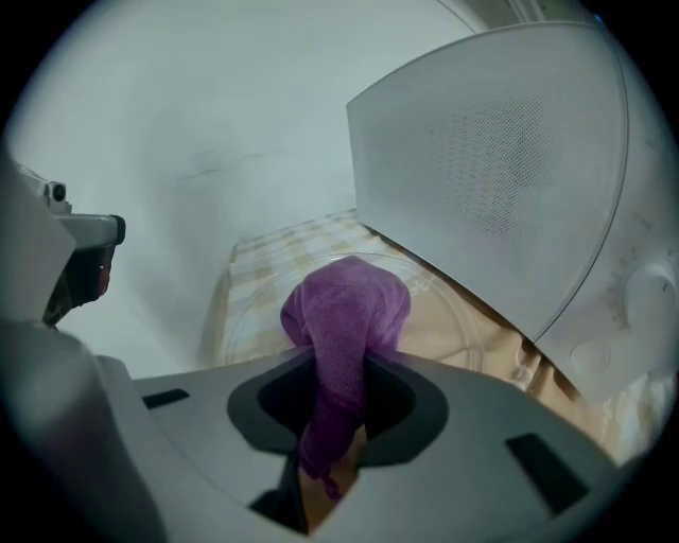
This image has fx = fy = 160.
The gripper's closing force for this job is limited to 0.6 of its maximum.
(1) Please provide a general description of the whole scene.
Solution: A grey gripper with dark jaw pads holds a piece of purple fabric above a clear, round glass dish. The dish rests on a surface covered with a beige and white checked cloth, beside a pale wall. A white appliance with a perforated panel and a round dial stands on the right.
(2) Of the spot at (289,339) and the spot at (243,228), is the latter farther from the camera? True or false?
Solution: True
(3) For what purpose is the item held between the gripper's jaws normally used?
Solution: It is normally used for wiping and drying surfaces.
(4) How far away does the plate at (445,309) sit from the point where this was shot? Roughly is fine. Spell it out.
Solution: One hundred forty-nine millimetres
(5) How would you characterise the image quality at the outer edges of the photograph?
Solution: The corners are dark and the view is curved, as is typical of a wide-angle fisheye lens.
(6) If I'm looking through this camera, how far away is the cloth at (345,317)? Roughly is fine. Spell it out.
Solution: One hundred millimetres
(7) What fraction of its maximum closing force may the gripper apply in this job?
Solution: 0.6 of the maximum
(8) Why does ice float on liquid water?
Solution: Ice floats because it is less dense than liquid water.
